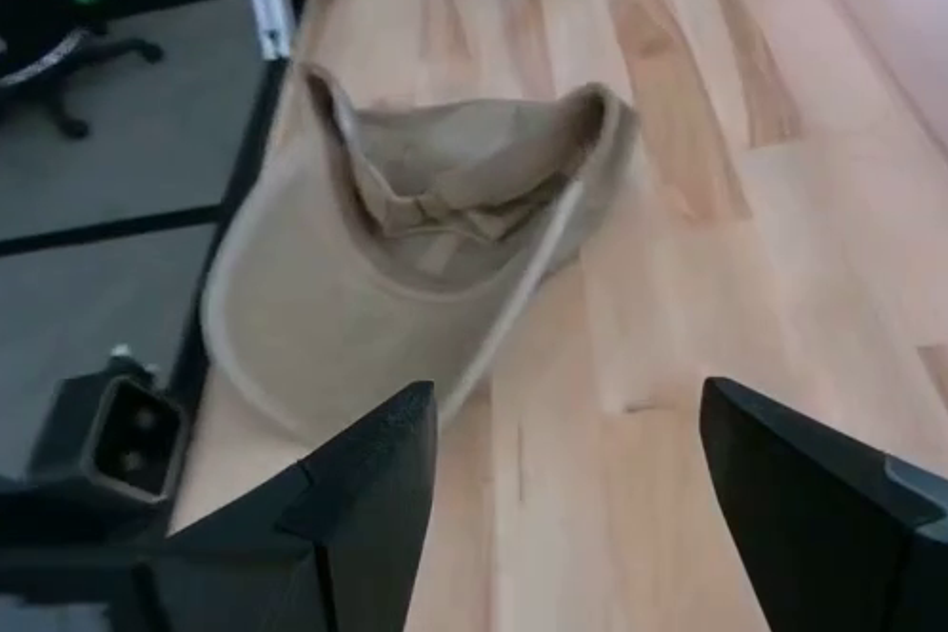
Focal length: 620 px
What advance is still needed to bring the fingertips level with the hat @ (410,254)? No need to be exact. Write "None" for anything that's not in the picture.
Roughly 21 cm.

